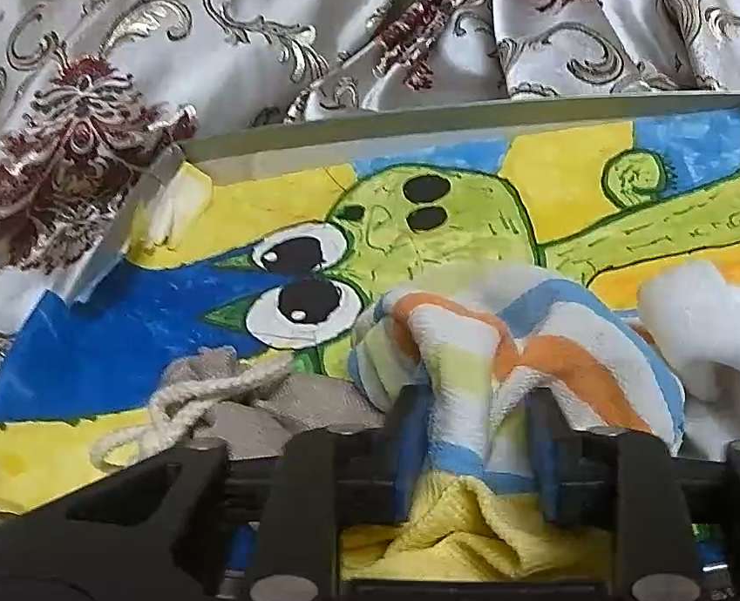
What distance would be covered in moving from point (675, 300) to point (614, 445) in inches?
4.01

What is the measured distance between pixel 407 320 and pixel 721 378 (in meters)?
0.09

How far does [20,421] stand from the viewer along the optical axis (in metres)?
0.23

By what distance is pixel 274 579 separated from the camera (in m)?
0.07

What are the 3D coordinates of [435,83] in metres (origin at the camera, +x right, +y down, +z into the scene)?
(0.050, -0.174, 0.501)

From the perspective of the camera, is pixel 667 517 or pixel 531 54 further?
pixel 531 54

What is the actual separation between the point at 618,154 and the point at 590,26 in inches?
5.47

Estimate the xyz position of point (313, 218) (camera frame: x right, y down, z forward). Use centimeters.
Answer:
(-3.0, -4.3, 34.4)

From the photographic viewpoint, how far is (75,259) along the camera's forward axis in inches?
14.17

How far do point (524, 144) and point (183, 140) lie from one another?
0.700 feet

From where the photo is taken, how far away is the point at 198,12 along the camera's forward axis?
0.43 meters

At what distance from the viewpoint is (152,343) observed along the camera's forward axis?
0.29 meters

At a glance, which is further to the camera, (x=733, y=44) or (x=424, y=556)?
(x=733, y=44)

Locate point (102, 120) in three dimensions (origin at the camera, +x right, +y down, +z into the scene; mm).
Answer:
(-170, -107, 373)

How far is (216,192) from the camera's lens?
37.4 centimetres

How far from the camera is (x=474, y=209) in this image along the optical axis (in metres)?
0.32

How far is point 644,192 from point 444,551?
9.30 inches

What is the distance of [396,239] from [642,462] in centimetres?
23.6

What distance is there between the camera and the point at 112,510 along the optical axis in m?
0.09

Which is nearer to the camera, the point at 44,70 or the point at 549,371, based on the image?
the point at 549,371

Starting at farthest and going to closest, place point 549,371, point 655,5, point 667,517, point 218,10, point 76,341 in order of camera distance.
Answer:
point 218,10 > point 655,5 > point 76,341 > point 549,371 > point 667,517

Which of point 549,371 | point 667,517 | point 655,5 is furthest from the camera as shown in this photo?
point 655,5

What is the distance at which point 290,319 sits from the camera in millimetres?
293
